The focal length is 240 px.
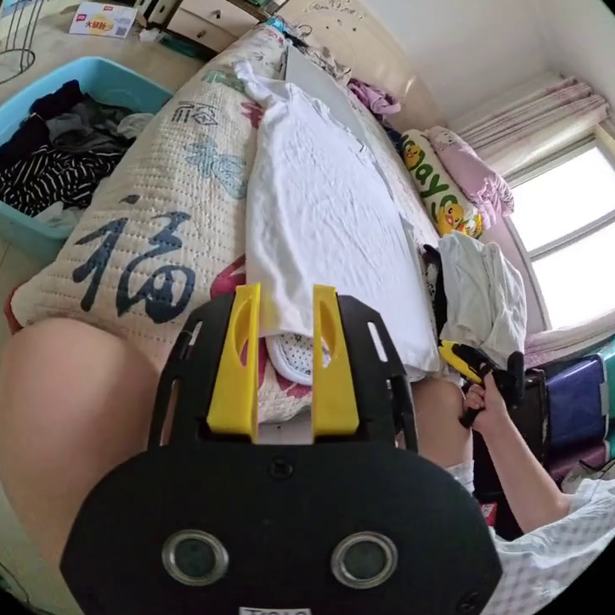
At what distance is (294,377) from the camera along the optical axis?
241mm

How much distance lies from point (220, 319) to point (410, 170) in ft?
6.497

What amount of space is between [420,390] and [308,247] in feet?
1.447

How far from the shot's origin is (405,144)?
1595mm

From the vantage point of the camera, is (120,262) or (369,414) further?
(120,262)

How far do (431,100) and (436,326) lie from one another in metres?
2.541

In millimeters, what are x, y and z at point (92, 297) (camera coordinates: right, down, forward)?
(-163, -3, 135)

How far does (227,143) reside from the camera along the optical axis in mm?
266

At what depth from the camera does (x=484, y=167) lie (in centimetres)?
113.2

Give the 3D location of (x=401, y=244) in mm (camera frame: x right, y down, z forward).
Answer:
(245, -158, 580)

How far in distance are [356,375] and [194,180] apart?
24.2 centimetres

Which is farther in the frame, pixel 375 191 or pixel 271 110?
pixel 375 191

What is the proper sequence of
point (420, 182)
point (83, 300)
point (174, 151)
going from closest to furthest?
point (83, 300) < point (174, 151) < point (420, 182)

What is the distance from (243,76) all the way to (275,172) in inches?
13.13

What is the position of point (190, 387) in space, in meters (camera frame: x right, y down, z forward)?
(-0.037, 0.027, 0.070)

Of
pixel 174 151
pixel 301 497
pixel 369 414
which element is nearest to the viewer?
pixel 301 497

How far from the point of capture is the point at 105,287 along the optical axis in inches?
5.54

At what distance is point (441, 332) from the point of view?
25.13 inches

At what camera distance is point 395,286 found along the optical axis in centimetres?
46.8

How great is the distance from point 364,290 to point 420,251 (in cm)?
55.6

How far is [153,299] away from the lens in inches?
6.21

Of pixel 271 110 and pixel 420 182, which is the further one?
pixel 420 182

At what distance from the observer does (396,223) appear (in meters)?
0.612
